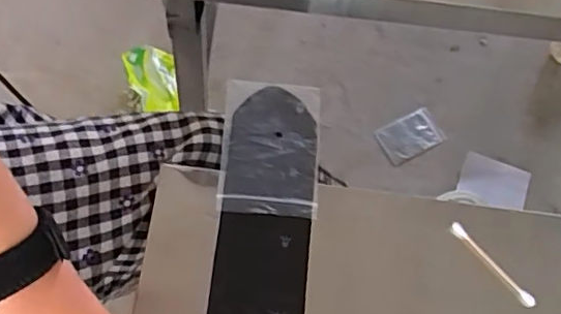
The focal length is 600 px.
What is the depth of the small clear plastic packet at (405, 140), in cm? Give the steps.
Opposite edges: (383, 150), (435, 122)
True size ≈ 9.6 cm
Size in the image = sqrt((435 - 383)^2 + (150 - 122)^2) = 59 px
Depth = focal length * true size / size in the image = 600 * 9.6 / 59 = 97.6 cm
